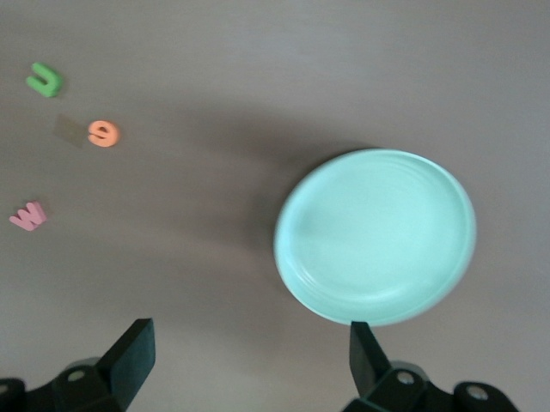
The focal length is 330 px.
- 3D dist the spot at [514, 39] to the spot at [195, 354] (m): 0.477
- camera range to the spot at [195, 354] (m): 0.422
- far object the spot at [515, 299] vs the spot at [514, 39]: spot at [515, 299]
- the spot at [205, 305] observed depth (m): 0.396
